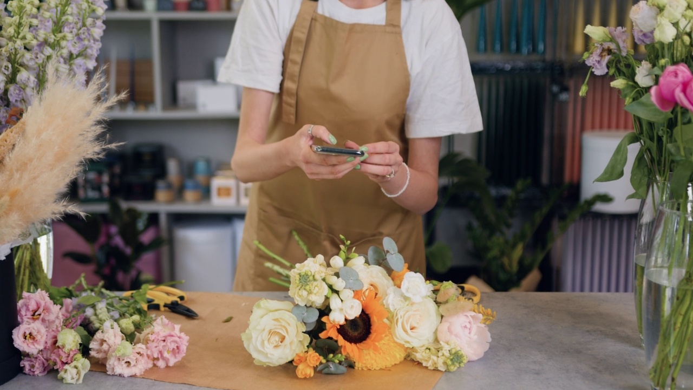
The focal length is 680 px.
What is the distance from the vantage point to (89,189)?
3215mm

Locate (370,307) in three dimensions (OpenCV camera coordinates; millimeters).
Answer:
(33, 156, 948)

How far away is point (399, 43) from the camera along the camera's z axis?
5.10 ft

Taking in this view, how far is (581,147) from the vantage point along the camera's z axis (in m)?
3.02

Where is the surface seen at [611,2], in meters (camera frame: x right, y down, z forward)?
(1.16, -0.84, 2.97)

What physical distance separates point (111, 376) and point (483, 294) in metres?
0.70

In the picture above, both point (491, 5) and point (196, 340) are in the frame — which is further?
point (491, 5)

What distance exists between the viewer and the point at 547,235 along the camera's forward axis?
3.02m

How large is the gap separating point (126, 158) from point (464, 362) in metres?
2.71

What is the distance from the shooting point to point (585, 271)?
3.09m

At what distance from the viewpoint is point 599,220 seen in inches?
120

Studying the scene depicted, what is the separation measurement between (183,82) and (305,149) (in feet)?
7.29

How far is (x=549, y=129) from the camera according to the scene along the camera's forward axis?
312cm

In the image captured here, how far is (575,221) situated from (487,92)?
0.70 m

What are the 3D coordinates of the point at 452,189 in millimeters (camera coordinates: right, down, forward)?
(459, -22, 2949)

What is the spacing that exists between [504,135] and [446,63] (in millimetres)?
1650

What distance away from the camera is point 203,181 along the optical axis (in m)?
3.33

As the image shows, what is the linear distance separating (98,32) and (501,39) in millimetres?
2359

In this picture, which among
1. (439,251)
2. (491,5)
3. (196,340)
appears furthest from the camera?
(491,5)

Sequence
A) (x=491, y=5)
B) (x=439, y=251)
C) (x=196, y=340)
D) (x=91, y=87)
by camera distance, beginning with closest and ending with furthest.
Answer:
(x=91, y=87), (x=196, y=340), (x=439, y=251), (x=491, y=5)

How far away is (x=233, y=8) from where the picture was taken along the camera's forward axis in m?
3.10

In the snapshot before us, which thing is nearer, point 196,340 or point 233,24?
point 196,340

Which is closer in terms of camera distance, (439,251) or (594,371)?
(594,371)
